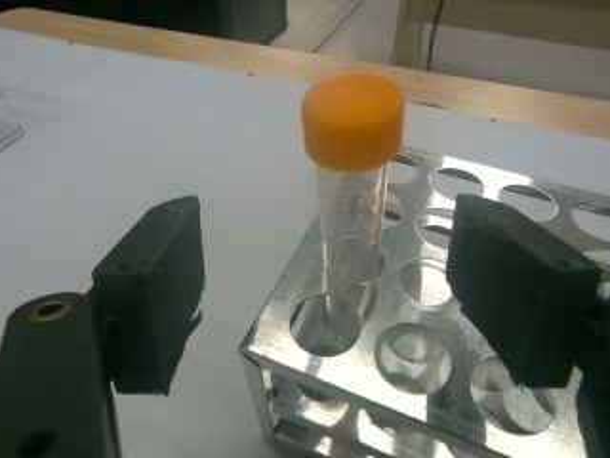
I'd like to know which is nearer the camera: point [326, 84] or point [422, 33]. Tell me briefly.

Looks like point [326, 84].

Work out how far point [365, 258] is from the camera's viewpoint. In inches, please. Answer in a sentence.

Point [365, 258] sits about 4.4 inches away.

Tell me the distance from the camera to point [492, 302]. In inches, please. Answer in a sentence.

The depth is 3.2 inches.

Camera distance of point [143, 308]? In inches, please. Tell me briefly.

Roughly 2.7 inches from the viewpoint.

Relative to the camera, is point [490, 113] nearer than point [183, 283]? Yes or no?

no

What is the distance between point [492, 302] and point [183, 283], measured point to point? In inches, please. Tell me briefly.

Straight line: 2.4 inches.

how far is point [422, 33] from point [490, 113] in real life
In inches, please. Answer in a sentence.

I'd say 47.7 inches.

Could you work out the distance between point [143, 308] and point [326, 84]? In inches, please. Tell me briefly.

Roughly 2.2 inches in a straight line.

